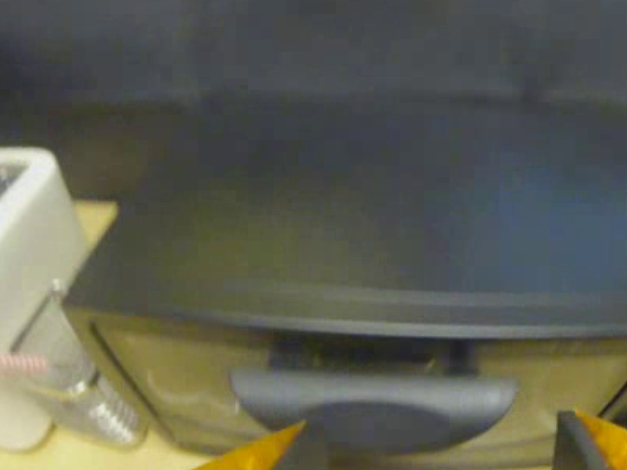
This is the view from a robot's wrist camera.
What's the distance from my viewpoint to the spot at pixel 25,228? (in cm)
Somewhere near 34.9 centimeters.
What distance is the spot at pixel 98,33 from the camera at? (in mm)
Somewhere near 503 millimeters.
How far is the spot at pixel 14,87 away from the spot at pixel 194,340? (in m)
Somewhere around 0.559 meters.
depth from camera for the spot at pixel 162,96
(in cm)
Approximately 56.2 centimeters.
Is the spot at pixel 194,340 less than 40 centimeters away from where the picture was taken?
yes
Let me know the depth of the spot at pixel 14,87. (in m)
Maybe 0.560 meters.
